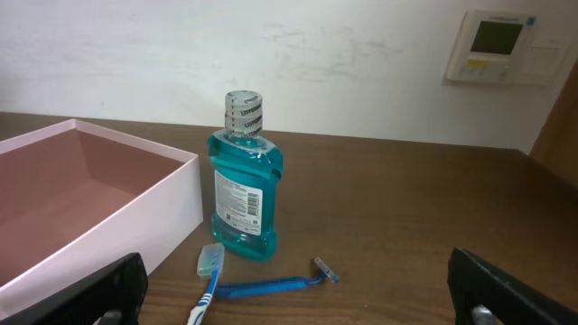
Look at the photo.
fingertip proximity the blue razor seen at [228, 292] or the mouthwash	the mouthwash
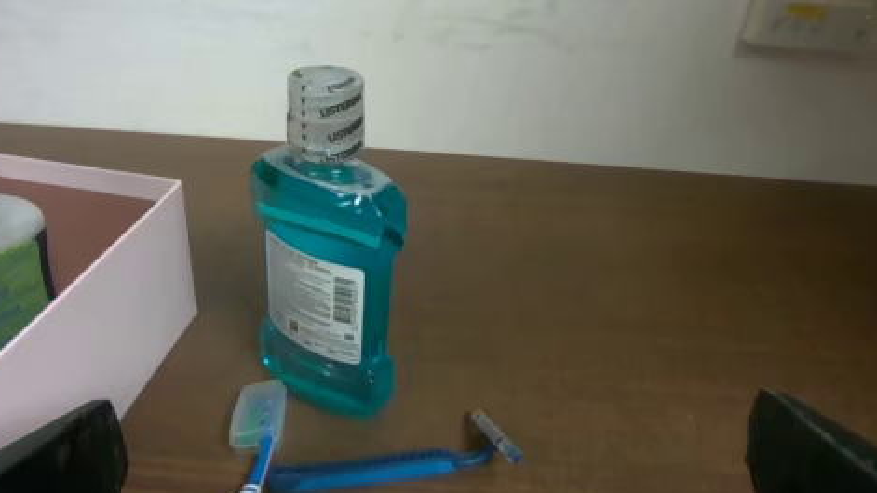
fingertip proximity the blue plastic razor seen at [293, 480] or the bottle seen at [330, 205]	the bottle
